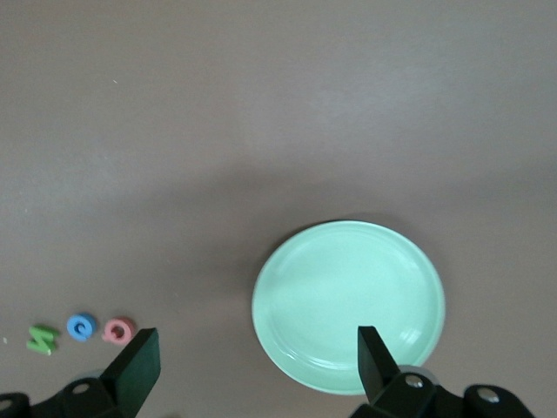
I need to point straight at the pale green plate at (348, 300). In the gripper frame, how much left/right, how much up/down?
0.088 m right and 0.064 m down
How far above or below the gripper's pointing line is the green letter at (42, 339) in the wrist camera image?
0.126 m down
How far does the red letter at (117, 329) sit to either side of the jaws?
0.185 m left
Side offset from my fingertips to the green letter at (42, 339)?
0.280 m left
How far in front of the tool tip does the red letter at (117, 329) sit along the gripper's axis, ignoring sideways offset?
0.235 m
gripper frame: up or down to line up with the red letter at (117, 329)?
down
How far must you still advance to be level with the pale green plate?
0.204 m
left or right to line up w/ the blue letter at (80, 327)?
left
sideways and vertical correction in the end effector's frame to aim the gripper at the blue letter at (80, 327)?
0.230 m left and 0.110 m down
